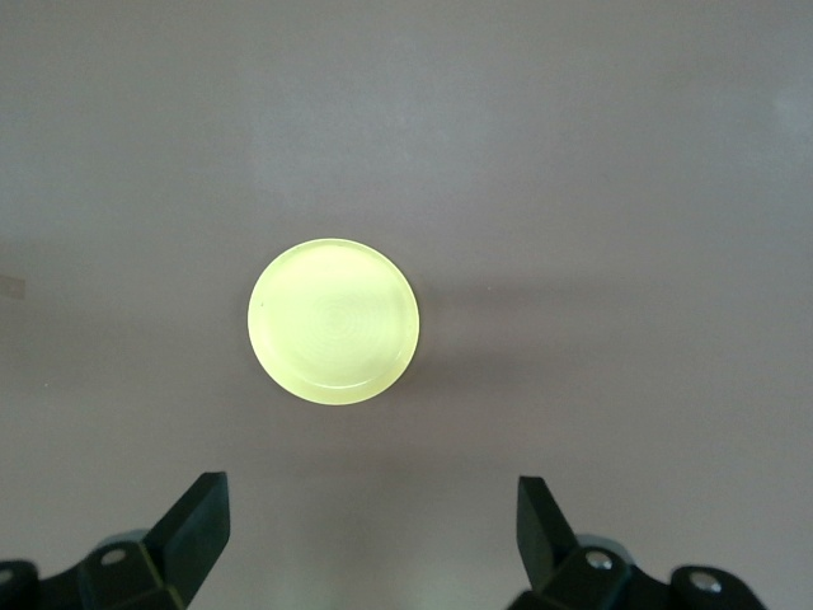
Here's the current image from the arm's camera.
Q: What's the depth of the yellow plate located at (x=334, y=324) in this frame? Give it in centimeters. No need to be exact. Format: JSON
A: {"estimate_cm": 54}
Q: How wide should I open the fingers to get around the yellow plate located at (x=334, y=324)? Give it in centimeters. No need to be exact. Format: JSON
A: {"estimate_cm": 18}
